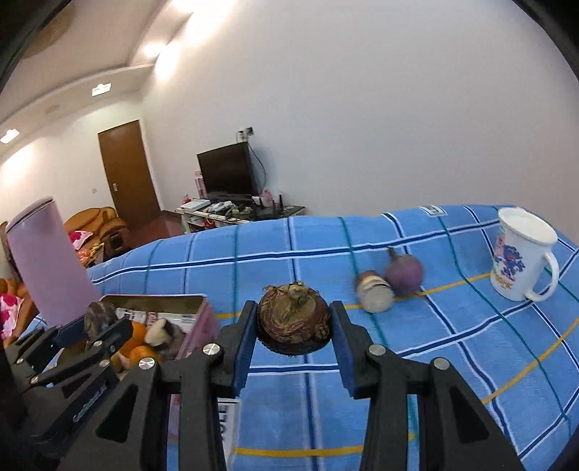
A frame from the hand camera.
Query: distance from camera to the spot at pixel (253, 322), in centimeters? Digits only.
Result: 10.2
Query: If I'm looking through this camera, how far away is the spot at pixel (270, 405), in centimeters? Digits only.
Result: 14.9
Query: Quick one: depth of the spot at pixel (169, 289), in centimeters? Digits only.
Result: 28.7
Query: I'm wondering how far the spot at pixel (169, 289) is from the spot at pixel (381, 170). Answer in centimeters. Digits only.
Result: 120.7
